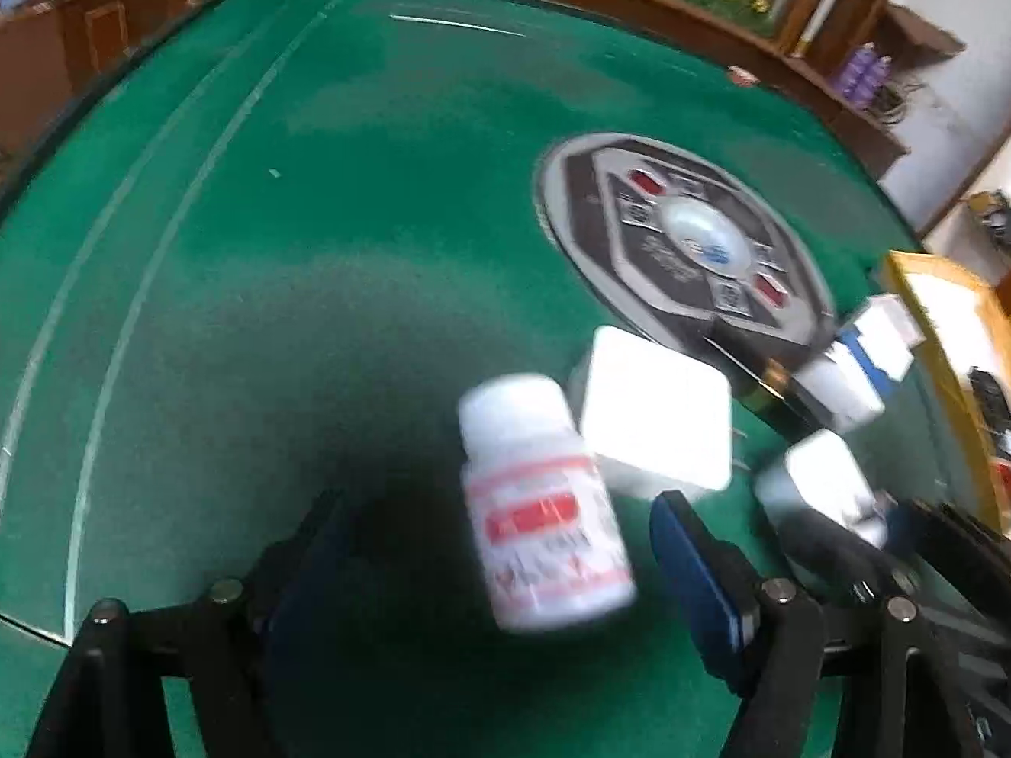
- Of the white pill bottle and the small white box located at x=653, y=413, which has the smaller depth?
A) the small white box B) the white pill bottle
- B)
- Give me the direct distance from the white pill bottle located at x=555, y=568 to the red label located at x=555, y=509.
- 1.2 cm.
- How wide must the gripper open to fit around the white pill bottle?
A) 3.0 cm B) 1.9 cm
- A)
